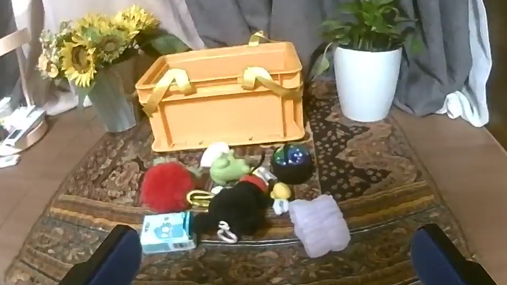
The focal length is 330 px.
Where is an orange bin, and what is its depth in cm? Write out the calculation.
Position in the image: (237, 96)
Endpoints: (138, 98), (302, 85)
Size in the image = √((302 − 138)² + (98 − 85)²) = 165 px
True size ≈ 28.8 cm
Depth = focal length × true size ÷ size in the image = 330 × 28.8 ÷ 165 = 57.6 cm
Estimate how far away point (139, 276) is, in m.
0.366
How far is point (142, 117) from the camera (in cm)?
75.7
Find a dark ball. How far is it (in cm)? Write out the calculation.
Position in the image: (290, 162)
Endpoints: (271, 164), (312, 164)
Size in the image = 312 − 271 = 41 px
True size ≈ 6.2 cm
Depth = focal length × true size ÷ size in the image = 330 × 6.2 ÷ 41 = 49.9 cm
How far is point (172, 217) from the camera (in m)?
0.423
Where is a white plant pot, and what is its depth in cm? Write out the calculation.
Position in the image: (367, 77)
Endpoints: (336, 84), (396, 85)
Size in the image = √((396 − 336)² + (85 − 84)²) = 60 px
True size ≈ 12.1 cm
Depth = focal length × true size ÷ size in the image = 330 × 12.1 ÷ 60 = 66.5 cm
